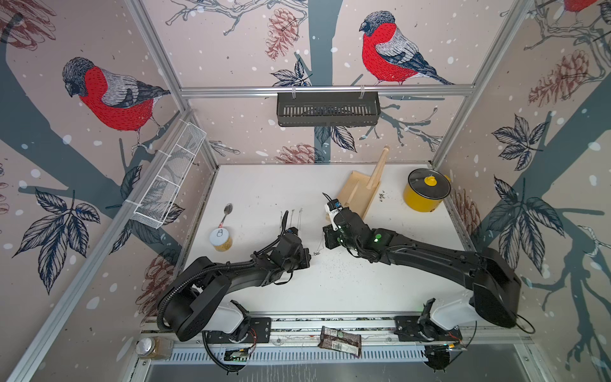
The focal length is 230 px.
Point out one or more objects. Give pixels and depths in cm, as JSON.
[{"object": "black round fixture under rail", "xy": [439, 359], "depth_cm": 70.8}, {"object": "yellow pot with black lid", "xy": [426, 188], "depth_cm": 96.9}, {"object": "small electronics board", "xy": [241, 355], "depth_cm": 71.2}, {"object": "metal spoon", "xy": [228, 208], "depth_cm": 103.7}, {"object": "black hanging wire basket", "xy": [312, 109], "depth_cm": 107.6}, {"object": "glass jar with metal lid", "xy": [150, 348], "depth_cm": 63.0}]
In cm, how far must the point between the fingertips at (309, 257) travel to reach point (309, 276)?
7.0
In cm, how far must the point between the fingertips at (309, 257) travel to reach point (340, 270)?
12.7
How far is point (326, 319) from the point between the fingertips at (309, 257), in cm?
21.7
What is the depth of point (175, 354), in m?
0.71
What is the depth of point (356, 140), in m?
1.17
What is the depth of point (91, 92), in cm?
60.3
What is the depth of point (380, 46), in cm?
84.9
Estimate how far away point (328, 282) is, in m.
0.85
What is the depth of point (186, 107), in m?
0.97
